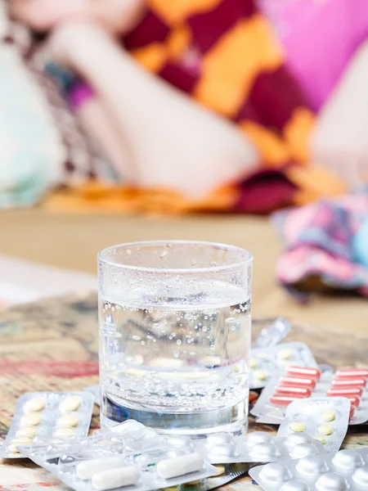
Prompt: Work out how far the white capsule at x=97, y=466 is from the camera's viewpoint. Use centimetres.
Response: 47.8 centimetres.

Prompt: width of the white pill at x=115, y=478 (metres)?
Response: 0.008 metres.

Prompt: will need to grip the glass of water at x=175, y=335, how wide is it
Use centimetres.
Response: 7.2 centimetres.

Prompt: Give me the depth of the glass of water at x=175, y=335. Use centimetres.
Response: 53.3 centimetres.

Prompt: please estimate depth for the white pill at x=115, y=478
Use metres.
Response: 0.470 metres.

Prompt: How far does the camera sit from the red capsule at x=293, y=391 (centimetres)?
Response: 58.9 centimetres.

